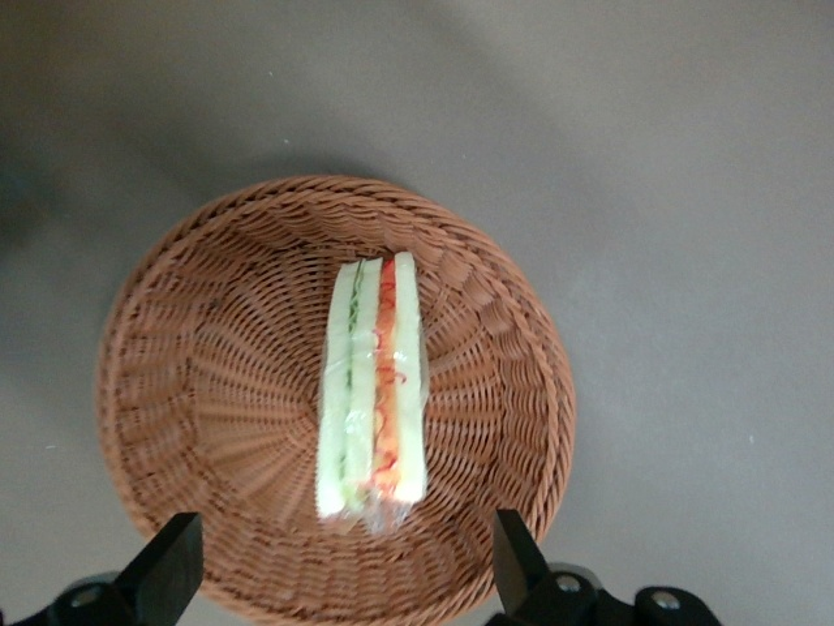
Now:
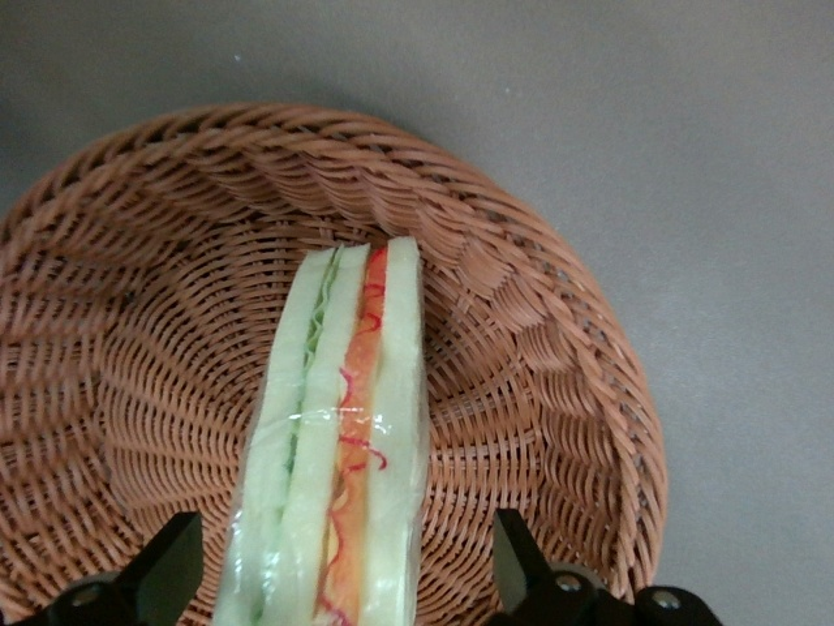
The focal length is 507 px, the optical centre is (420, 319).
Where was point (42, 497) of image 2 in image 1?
[155, 448]
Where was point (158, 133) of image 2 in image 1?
[253, 195]
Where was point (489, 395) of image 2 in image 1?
[464, 354]
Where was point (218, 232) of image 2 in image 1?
[277, 256]
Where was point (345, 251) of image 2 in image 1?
[367, 263]
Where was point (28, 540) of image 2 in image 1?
[148, 477]
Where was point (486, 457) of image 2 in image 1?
[465, 396]
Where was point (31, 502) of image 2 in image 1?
[149, 451]
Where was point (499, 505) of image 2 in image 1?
[475, 432]
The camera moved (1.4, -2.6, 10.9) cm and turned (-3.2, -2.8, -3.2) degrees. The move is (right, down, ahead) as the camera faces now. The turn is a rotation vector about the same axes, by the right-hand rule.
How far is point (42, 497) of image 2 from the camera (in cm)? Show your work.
Same point in image 1: (155, 448)
Lens distortion: small
Corrected for the turn = (155, 448) rotated by (3.2, 2.8, 3.2) degrees = (183, 402)
Disparity in x = 183 − 42 = 141 px
Pixels from centre = 183 − 420 = -237 px
Depth = (focal length × move right − pixels from centre × move ahead) / disparity = (507 × 1.4 − (-237) × 10.9) / 141 = (709.8 − (-2583.3)) / 141 = 3293.1 / 141 = 23.4 cm
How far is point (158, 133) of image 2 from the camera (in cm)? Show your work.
Same point in image 1: (253, 195)
Lens distortion: small
Corrected for the turn = (253, 195) rotated by (3.2, 2.8, 3.2) degrees = (286, 158)
Disparity in x = 286 − 158 = 128 px
Pixels from centre = 286 − 420 = -134 px
Depth = (focal length × move right − pixels from centre × move ahead) / disparity = (507 × 1.4 − (-134) × 10.9) / 128 = (709.8 − (-1460.6)) / 128 = 2170.4 / 128 = 17.0 cm
